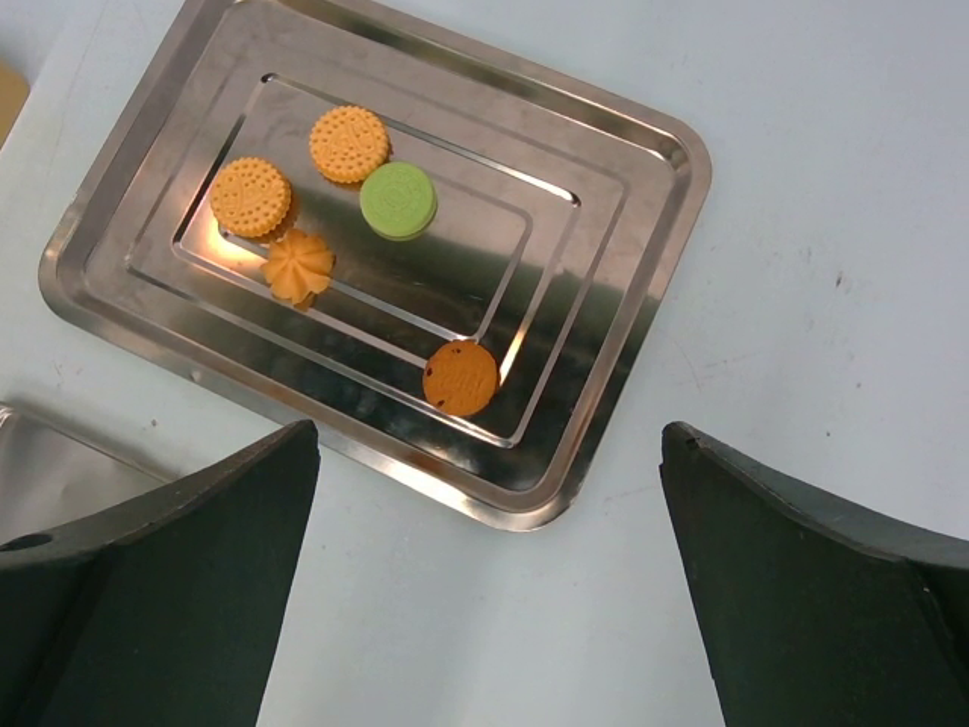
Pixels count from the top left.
**Gripper needs to line up with the small steel tray at 573,188. Right or left?
A. left
B. right**
B. right

**Horizontally, relative to the green cookie at 398,197, is the small steel tray at 573,188 left or right in the picture?
A. right
B. left**
A. right

**Would the gripper's fingertips stop short of the orange cookie at 462,370 on a forward move of 26 centimeters?
A. Yes
B. No**
B. No

